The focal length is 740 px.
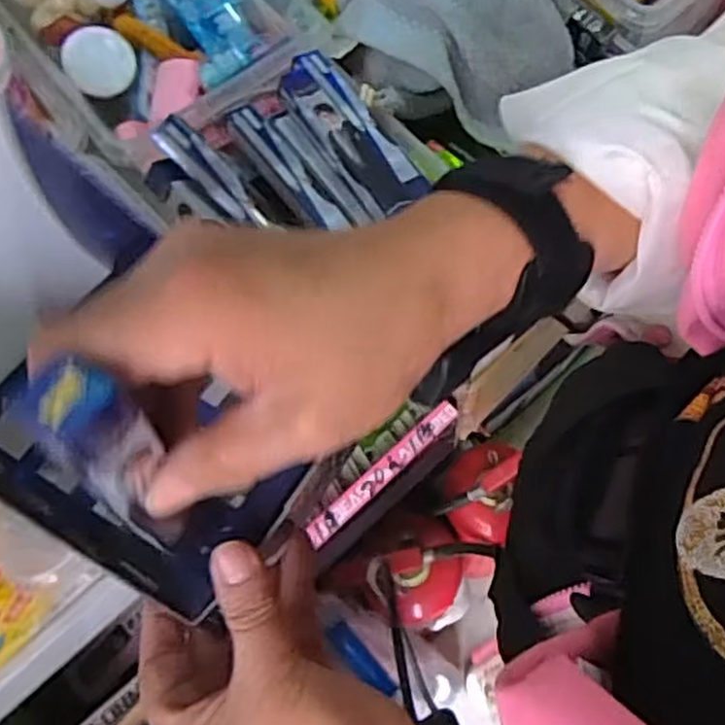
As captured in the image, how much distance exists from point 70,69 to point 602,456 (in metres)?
0.41

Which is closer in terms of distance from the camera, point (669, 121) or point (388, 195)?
point (669, 121)

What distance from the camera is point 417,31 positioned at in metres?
0.47

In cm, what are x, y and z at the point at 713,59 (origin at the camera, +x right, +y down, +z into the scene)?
(13.7, -11.8, 26.5)

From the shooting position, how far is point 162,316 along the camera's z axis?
19.4 centimetres

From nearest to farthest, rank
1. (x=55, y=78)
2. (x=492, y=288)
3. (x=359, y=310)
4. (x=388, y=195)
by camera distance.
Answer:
(x=359, y=310) → (x=492, y=288) → (x=388, y=195) → (x=55, y=78)

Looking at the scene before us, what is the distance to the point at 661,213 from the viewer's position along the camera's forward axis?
9.59 inches

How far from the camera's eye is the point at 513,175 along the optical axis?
0.787ft

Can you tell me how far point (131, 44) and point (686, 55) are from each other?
1.221ft

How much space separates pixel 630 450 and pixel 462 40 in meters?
0.29

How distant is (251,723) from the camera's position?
27.5 cm

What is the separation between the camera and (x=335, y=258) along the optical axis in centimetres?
22.3

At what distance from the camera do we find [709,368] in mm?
279

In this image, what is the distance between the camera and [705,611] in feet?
0.67

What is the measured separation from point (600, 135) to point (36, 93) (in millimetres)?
384

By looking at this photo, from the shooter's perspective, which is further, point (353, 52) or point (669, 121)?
point (353, 52)

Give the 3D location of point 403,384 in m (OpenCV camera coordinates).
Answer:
(0.013, 0.006, 0.223)

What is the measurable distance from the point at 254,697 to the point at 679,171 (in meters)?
0.23

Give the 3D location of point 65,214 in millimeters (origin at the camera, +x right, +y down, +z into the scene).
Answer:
(-121, -64, 329)

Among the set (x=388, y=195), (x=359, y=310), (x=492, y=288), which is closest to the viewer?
(x=359, y=310)

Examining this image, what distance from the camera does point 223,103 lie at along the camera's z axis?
1.524ft

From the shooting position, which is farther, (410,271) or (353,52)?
(353,52)

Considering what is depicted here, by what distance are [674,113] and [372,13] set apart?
297mm
